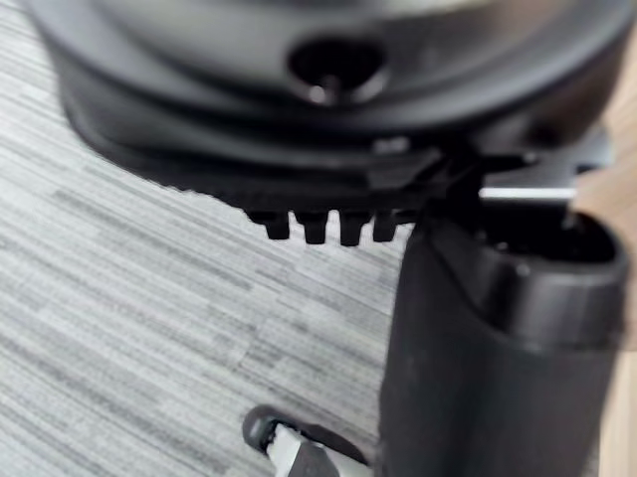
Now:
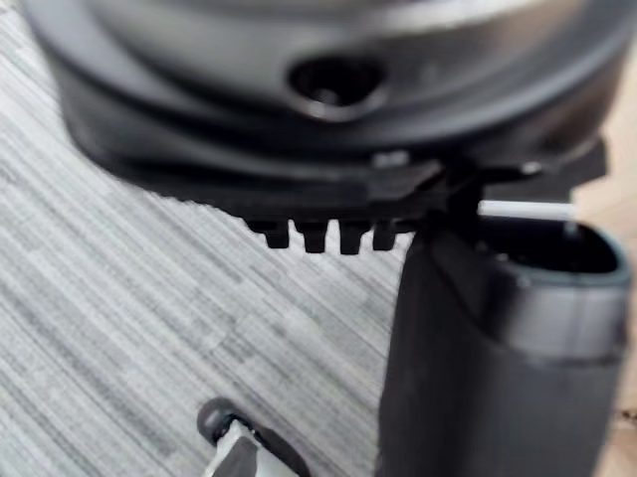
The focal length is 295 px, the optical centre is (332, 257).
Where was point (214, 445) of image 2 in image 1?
[264, 453]
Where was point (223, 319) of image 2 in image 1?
[243, 329]
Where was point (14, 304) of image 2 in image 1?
[38, 365]
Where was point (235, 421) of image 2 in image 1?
[279, 426]
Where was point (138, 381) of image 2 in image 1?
[176, 409]
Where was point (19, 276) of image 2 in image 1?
[35, 337]
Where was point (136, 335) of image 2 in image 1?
[163, 365]
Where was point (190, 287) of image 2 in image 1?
[202, 306]
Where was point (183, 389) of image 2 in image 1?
[222, 406]
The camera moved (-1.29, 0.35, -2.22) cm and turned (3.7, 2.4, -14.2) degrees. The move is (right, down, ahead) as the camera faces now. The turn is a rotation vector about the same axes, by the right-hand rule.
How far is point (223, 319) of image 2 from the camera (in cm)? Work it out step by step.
Same point in image 1: (243, 329)
Lens distortion: small
Corrected for the turn = (243, 329) rotated by (-3.7, -2.4, 14.2) degrees = (210, 324)
Disparity in x = 210 - 223 = -13 px
Pixels from centre = 210 - 332 = -122 px
Depth = (focal length * move right - pixels from centre * move ahead) / disparity = (295 * (-1.29) - (-122) * (-2.22)) / (-13) = (-380.55 - 270.84) / (-13) = -651.39 / (-13) = 50.1 cm
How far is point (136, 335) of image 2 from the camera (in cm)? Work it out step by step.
Same point in image 1: (163, 365)
Lens distortion: small
Corrected for the turn = (163, 365) rotated by (-3.7, -2.4, 14.2) degrees = (117, 341)
Disparity in x = 117 - 136 = -19 px
Pixels from centre = 117 - 332 = -215 px
Depth = (focal length * move right - pixels from centre * move ahead) / disparity = (295 * (-1.29) - (-215) * (-2.22)) / (-19) = (-380.55 - 477.3) / (-19) = -857.85 / (-19) = 45.1 cm
